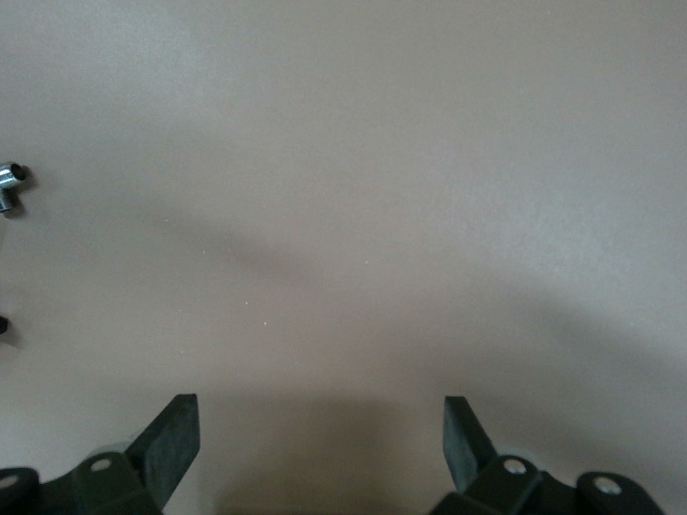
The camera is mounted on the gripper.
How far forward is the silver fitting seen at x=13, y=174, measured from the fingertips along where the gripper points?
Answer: Estimated 19.2 centimetres.
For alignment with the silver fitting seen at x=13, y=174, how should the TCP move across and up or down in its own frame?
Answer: It's 26.9 centimetres left and 11.9 centimetres up.
